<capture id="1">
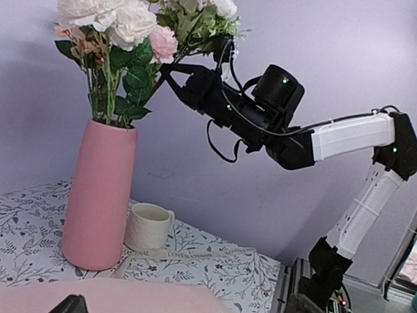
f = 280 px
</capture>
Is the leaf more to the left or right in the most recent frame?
left

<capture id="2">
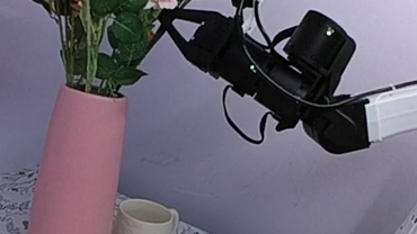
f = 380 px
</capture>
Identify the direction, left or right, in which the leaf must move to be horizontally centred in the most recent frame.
right

